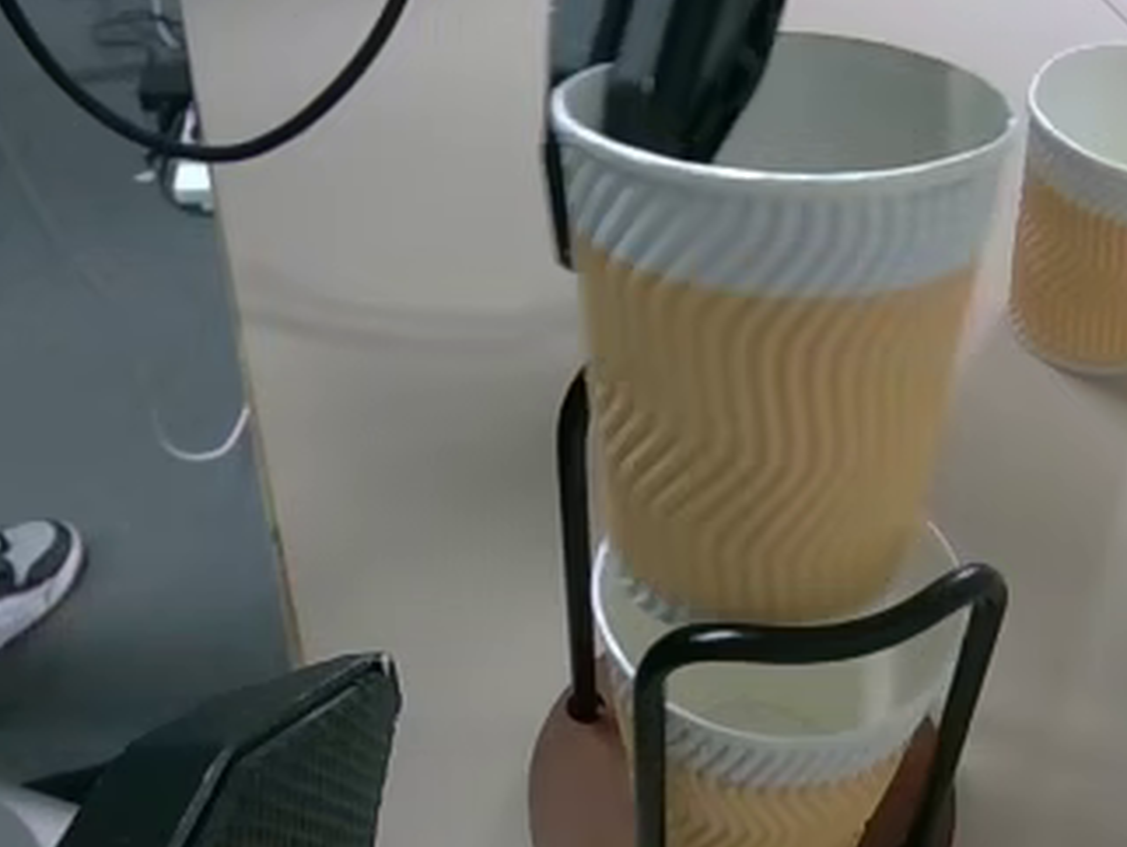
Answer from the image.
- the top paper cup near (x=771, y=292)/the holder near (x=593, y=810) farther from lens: holder
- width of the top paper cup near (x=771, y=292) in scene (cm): 6.0
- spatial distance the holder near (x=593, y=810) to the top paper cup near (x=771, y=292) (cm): 17.4
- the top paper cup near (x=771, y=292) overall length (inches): 3.9
